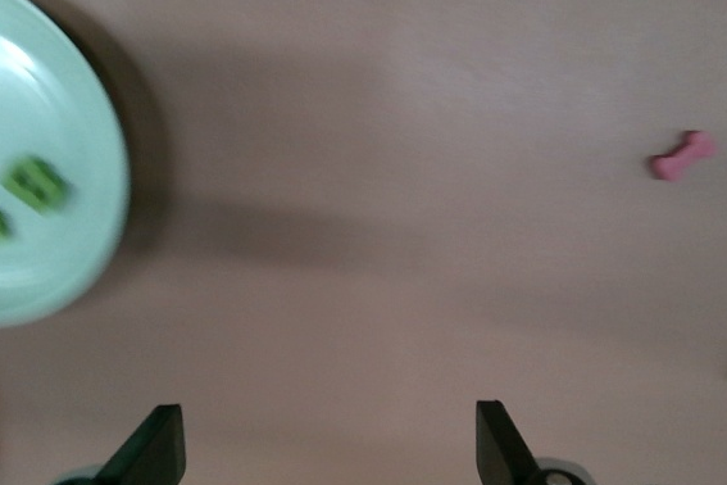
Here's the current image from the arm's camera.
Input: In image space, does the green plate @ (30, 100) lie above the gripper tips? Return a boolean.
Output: True.
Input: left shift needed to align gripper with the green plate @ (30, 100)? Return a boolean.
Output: True
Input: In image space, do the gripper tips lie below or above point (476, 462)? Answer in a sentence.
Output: The gripper tips appear above point (476, 462) in the image.
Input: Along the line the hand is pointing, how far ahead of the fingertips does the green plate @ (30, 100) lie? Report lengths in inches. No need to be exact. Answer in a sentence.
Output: The axial distance from the jaws to the green plate @ (30, 100) is 5 in.
